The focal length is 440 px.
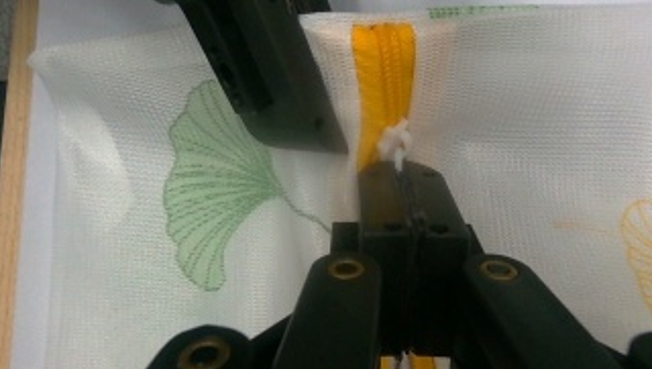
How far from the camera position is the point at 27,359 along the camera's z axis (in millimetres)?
122

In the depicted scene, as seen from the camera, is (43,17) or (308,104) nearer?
(308,104)

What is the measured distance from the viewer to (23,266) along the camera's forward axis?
0.416 feet

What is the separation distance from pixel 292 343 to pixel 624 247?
0.389ft

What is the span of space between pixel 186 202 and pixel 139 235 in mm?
16

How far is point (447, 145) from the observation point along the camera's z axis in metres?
0.110

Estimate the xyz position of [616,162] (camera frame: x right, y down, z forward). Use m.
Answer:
(0.089, -0.007, 0.130)

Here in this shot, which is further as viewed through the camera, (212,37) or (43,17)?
(43,17)

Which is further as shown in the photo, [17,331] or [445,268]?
[17,331]

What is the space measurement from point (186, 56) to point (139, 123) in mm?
24

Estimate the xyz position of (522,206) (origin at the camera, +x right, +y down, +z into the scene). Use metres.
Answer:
(0.051, 0.006, 0.111)

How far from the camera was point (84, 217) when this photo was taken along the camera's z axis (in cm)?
13.0

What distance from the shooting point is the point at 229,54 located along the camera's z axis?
90 millimetres

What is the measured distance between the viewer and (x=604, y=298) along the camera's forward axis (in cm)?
12.4

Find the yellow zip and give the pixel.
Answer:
(382, 66)

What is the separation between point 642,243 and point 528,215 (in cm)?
4.6

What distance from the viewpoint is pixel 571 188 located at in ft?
0.402

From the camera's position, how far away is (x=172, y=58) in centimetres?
12.6
